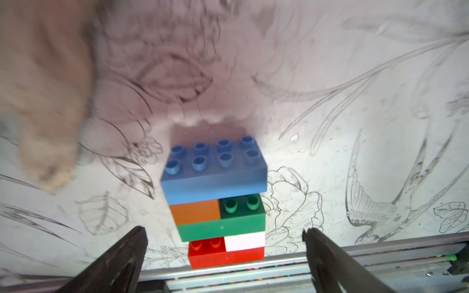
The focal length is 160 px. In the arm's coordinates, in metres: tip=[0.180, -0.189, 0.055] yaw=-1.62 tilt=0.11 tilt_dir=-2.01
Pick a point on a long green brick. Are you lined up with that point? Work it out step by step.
Long green brick: at (246, 221)
Spot straight below the gripper: (223, 204)
Offset right in the image ≈ 0.016 m
Offset up in the image ≈ -0.012 m
Image right, in the arm's axes = (cos(yaw), sin(yaw)) = (cos(-1.62), sin(-1.62)) = (-0.049, -0.999)
Image up, in the arm's axes = (-sin(yaw), cos(yaw)) = (0.999, -0.049)
Move = offset right · image right + offset up · image up = 0.016 · (-0.049, -0.999) + (-0.012) · (0.999, -0.049) = (-0.013, -0.015) m
New position = tip + move = (0.180, -0.189) + (-0.013, -0.015) = (0.167, -0.204) m
Length of the move = √((-0.013)² + (-0.015)²) = 0.01985 m
Lined up (within 0.02 m)? 0.01985 < 0.02, so yes
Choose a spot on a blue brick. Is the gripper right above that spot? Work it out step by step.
Blue brick: at (188, 185)
Spot straight below the gripper: (223, 204)
Offset right in the image ≈ -0.022 m
Offset up in the image ≈ 0.021 m
Image right, in the arm's axes = (cos(yaw), sin(yaw)) = (cos(-1.62), sin(-1.62)) = (-0.049, -0.999)
Image up, in the arm's axes = (-sin(yaw), cos(yaw)) = (0.999, -0.049)
Move = offset right · image right + offset up · image up = -0.022 · (-0.049, -0.999) + 0.021 · (0.999, -0.049) = (0.022, 0.021) m
New position = tip + move = (0.180, -0.189) + (0.022, 0.021) = (0.202, -0.168) m
Length of the move = √(0.022² + 0.021²) = 0.030 m
Lined up (within 0.02 m)? 0.030 ≥ 0.02, so no
